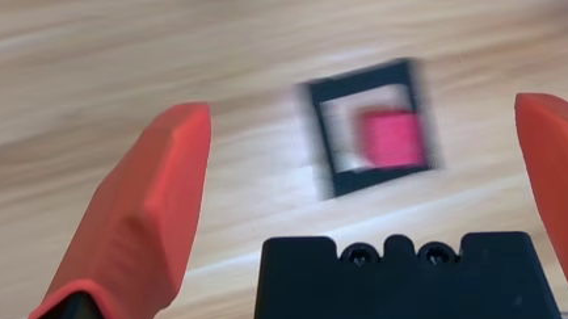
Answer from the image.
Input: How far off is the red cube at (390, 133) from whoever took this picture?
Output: Depth: 0.429 m.
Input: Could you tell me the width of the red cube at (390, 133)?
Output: It measures about 0.053 m.
